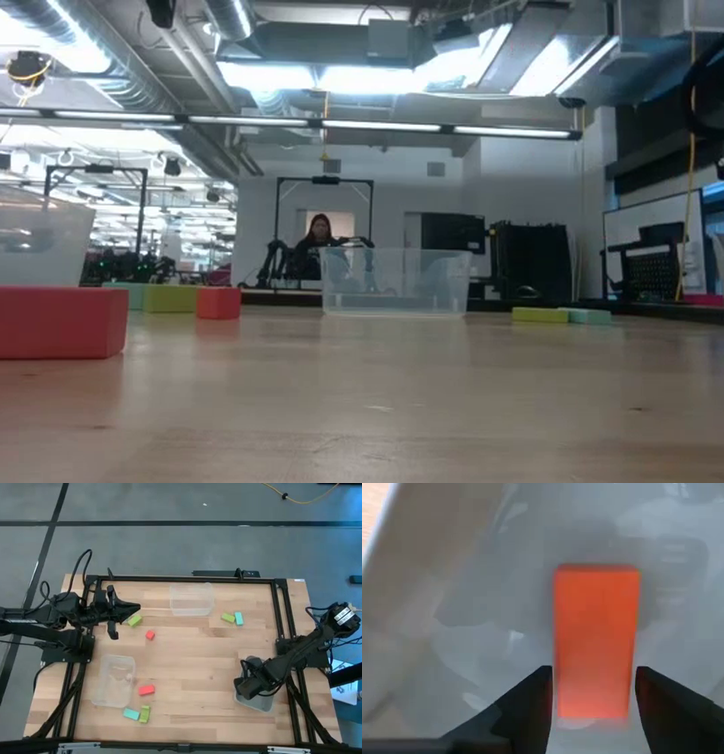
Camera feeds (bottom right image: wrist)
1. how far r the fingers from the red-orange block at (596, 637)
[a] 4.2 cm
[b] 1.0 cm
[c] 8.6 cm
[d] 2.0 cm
d
